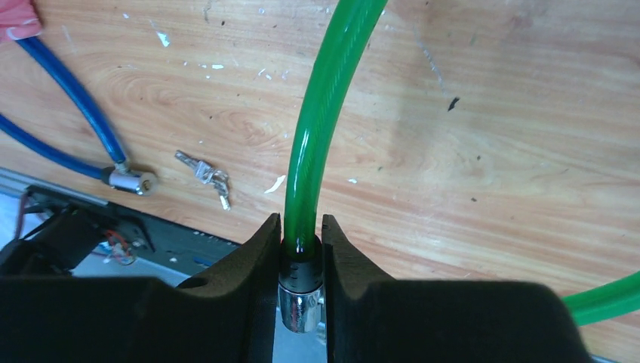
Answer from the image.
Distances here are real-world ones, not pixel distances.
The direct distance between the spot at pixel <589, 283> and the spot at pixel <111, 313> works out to 12.1 inches.
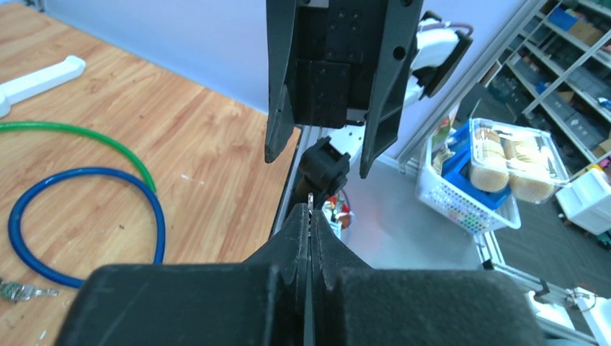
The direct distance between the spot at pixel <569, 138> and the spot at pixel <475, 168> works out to 159.9 inches.
